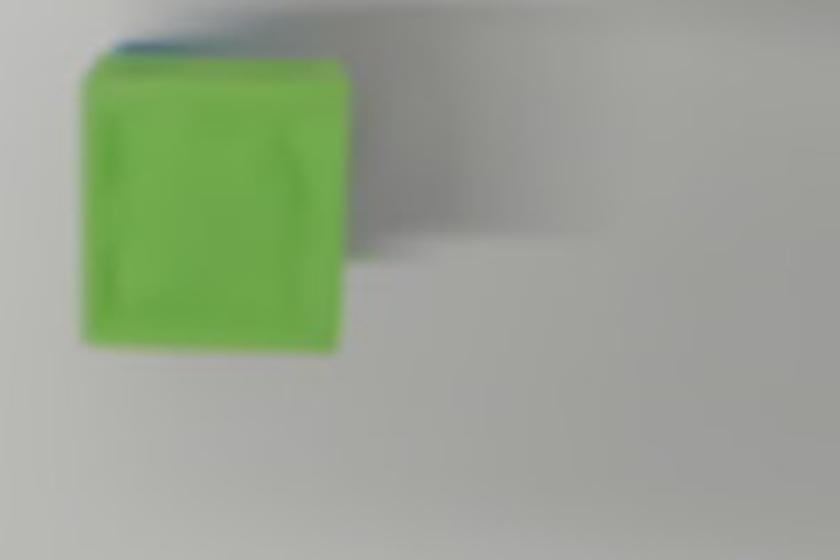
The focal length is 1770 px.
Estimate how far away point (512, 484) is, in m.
0.481
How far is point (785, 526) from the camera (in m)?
0.483
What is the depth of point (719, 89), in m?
0.450
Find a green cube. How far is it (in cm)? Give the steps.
Location: (215, 155)
Edge pixels: (85, 196), (344, 204)
Apparent size = sqrt((344 - 85)**2 + (204 - 196)**2) = 259 px
Real size ~ 5.2 cm
Distance = focal length * real size / apparent size = 1770 * 5.2 / 259 = 35.5 cm
